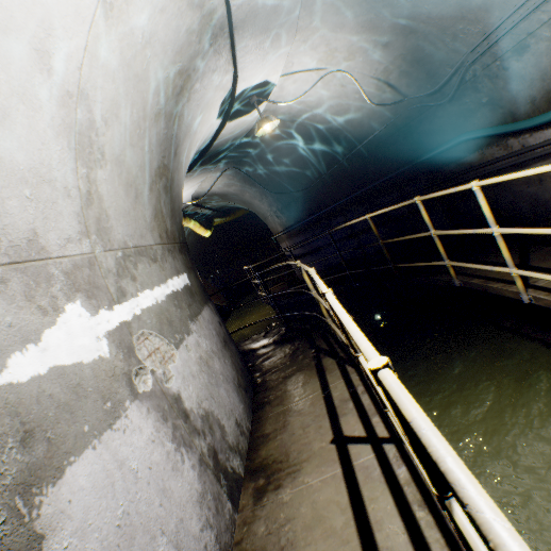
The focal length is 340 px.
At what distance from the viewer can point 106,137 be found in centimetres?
259

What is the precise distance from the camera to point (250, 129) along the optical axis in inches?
268

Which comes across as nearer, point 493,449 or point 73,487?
point 73,487

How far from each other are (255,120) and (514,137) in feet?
13.5

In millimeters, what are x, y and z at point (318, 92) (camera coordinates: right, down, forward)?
(730, -3161, 6038)

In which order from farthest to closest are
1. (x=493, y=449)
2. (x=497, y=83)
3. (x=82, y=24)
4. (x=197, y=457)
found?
(x=497, y=83) > (x=493, y=449) > (x=197, y=457) > (x=82, y=24)

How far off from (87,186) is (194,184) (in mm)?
6381

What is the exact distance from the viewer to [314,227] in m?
9.22

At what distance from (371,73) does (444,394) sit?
471 centimetres

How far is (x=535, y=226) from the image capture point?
16.1ft

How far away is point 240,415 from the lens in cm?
364

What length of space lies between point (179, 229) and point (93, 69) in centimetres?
250

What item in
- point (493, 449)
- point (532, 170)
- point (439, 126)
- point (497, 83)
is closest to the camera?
point (532, 170)

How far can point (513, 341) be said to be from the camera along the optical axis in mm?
4331

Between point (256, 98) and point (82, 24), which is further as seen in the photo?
point (256, 98)

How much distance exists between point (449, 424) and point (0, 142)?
4490 mm

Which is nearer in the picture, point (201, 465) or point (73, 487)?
point (73, 487)

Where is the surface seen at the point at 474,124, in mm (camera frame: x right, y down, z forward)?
(2753, -2077, 4913)

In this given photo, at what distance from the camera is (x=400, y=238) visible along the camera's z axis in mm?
5397

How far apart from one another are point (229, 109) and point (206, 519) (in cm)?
541

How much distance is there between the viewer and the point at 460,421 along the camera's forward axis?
372 centimetres

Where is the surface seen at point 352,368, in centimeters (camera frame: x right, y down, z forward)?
(86, 106, 385)

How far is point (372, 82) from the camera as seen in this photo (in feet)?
18.1
